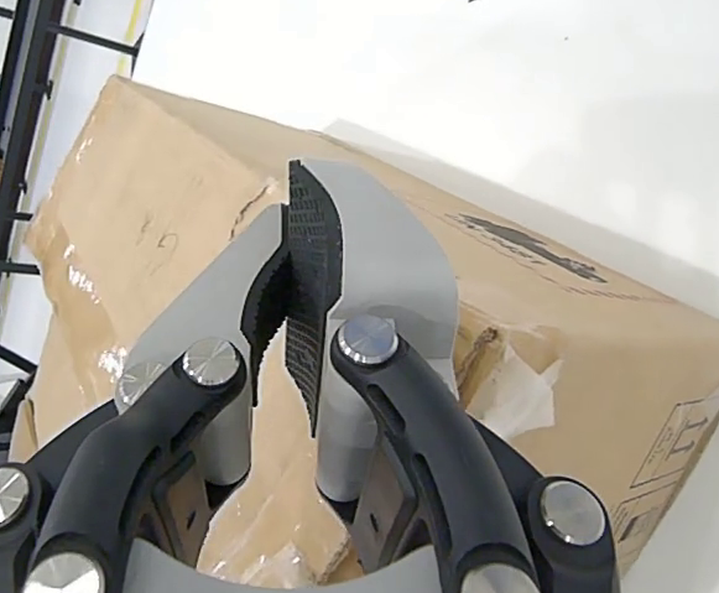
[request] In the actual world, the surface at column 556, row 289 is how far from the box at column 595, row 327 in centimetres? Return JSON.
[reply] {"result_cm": 2.0}
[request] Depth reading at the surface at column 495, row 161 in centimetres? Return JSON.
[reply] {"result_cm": 31.3}
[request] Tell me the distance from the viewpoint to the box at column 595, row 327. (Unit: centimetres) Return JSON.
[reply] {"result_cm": 15.7}
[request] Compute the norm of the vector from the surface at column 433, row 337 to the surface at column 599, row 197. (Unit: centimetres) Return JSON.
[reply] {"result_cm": 20.4}
